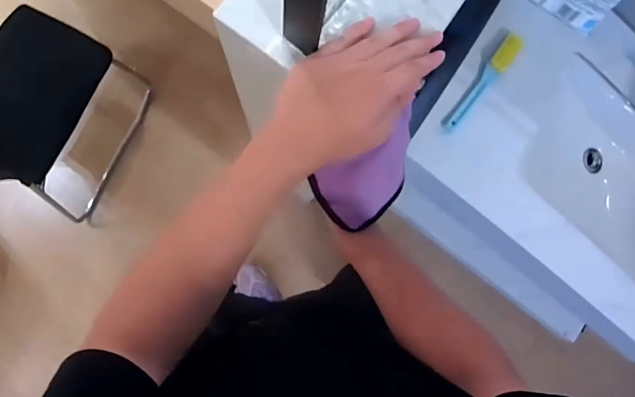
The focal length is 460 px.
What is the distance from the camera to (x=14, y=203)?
135.9 cm

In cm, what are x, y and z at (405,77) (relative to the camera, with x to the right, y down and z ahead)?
(7.9, -10.6, 39.7)

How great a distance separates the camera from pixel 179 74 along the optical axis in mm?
1445

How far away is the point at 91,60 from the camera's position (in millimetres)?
1083

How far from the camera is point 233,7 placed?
0.42m

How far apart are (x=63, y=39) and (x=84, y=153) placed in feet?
1.73

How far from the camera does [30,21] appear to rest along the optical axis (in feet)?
3.53

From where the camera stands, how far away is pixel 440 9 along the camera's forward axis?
1.424 feet

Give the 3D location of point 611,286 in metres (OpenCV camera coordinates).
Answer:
(0.558, 0.183, 0.744)

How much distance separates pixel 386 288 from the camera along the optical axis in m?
0.49

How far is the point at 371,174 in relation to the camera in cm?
51.4

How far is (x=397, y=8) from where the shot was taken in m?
0.43

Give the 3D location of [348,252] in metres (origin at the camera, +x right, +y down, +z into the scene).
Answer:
(0.037, 0.064, 0.544)
